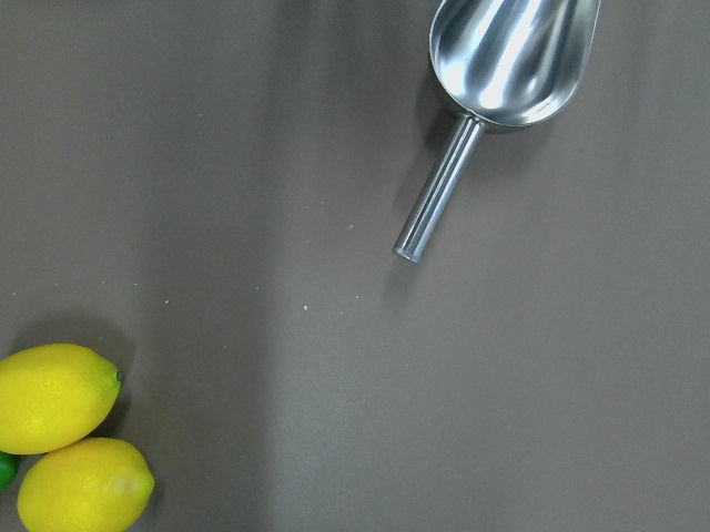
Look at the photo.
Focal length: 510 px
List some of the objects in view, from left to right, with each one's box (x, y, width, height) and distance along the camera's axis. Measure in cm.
1. yellow lemon: [0, 344, 122, 110], 31.2 cm
2. green lime: [0, 451, 19, 41], 34.0 cm
3. yellow lemon: [18, 438, 136, 94], 31.6 cm
4. metal scoop: [393, 0, 207, 263], 32.6 cm

